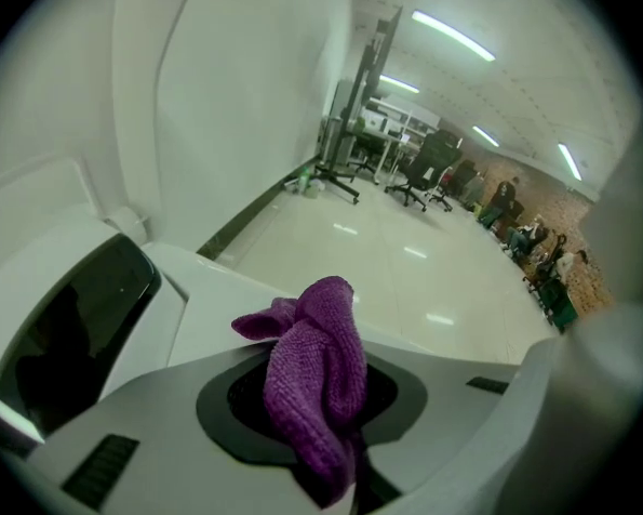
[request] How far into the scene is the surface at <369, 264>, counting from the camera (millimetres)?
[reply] Around 938 millimetres.
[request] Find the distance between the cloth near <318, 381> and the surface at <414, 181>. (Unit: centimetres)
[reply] Around 229.6 centimetres.
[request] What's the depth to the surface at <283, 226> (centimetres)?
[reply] Around 98.2 centimetres.
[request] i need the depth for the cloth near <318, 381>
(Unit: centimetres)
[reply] Around 6.2 centimetres.
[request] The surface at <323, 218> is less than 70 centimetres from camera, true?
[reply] No.
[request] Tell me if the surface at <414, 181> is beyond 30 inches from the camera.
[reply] Yes.
